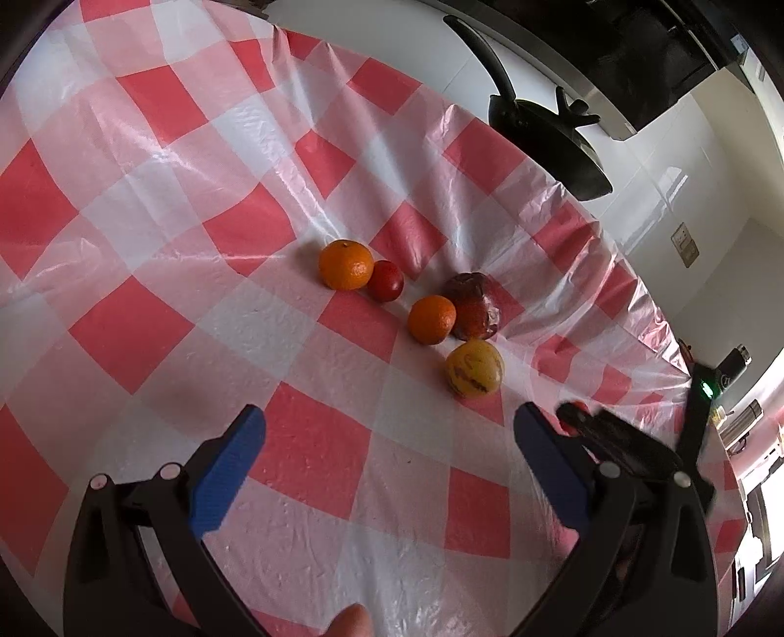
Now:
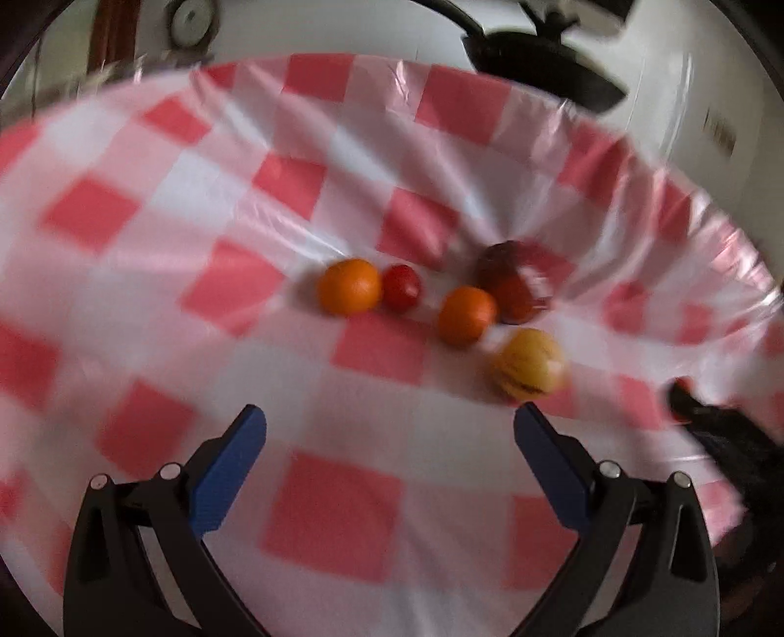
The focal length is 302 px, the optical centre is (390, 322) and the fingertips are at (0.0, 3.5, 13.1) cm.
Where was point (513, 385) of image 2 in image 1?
[464, 379]
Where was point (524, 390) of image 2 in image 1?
[472, 384]
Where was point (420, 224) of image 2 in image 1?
[412, 236]
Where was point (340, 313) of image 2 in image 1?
[333, 285]
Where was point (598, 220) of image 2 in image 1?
[555, 279]
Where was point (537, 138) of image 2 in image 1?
[529, 202]
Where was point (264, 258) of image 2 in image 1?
[286, 215]
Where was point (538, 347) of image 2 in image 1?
[491, 356]
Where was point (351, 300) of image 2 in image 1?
[349, 277]
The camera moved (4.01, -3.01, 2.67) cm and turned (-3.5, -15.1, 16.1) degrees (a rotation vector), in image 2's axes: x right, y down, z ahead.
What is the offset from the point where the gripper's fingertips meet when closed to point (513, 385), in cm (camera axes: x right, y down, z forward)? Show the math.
Match in image 1: (464, 379)
Lens distortion: small
With the camera's turn undone = (464, 379) rotated by (3.5, 15.1, -16.1) degrees = (567, 329)
Disparity in y = 329 - 385 = -56 px
Pixels from centre = 329 - 322 = 7 px
Depth = (focal length * move down - pixels from centre * move ahead) / disparity = (302 * (-3.01) - 7 * 2.67) / (-56) = (-909.02 - 18.69) / (-56) = -927.71 / (-56) = 16.6 cm
Right of the camera ≈ 7.3 cm
Down from the camera ≈ 3.7 cm
Offset = (right, down, depth) - fingertips = (7.3, 3.7, 16.6) - (0.0, 3.5, 13.1) = (7.3, 0.2, 3.5) cm
Between the fingers? no
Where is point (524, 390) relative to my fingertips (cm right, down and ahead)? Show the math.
Match in image 1: (472, 384)
Lens distortion: small
With the camera's turn undone = (472, 384) rotated by (3.5, 15.1, -16.1) degrees = (578, 332)
Disparity in y = 332 - 390 = -58 px
Pixels from centre = 332 - 322 = 10 px
Depth = (focal length * move down - pixels from centre * move ahead) / disparity = (302 * (-3.01) - 10 * 2.67) / (-58) = (-909.02 - 26.7) / (-58) = -935.72 / (-58) = 16.1 cm
Right of the camera ≈ 7.8 cm
Down from the camera ≈ 3.9 cm
Offset = (right, down, depth) - fingertips = (7.8, 3.9, 16.1) - (0.0, 3.5, 13.1) = (7.8, 0.4, 3.0) cm
Between the fingers? no
